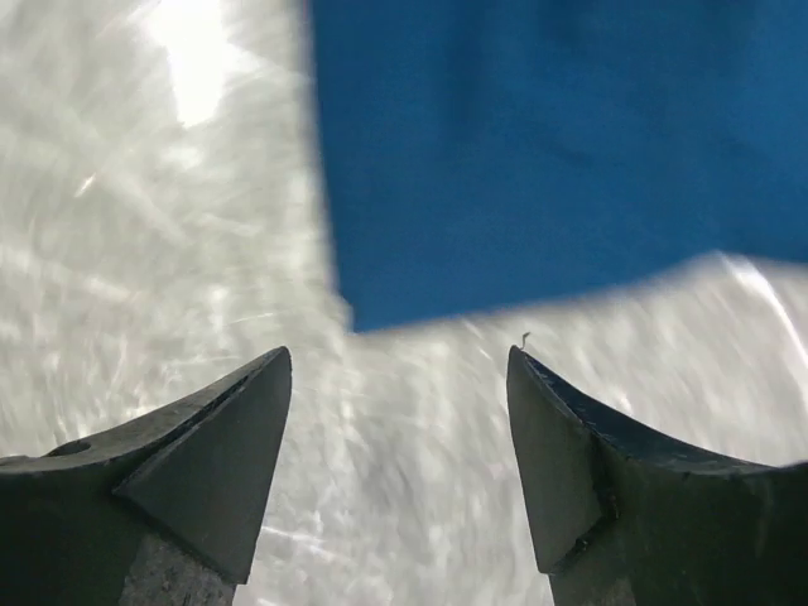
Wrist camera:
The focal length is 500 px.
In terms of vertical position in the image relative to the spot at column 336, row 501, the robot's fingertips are further up.
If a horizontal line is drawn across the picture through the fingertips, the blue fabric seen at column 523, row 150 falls above it.
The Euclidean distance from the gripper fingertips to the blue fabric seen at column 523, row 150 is 13 cm.
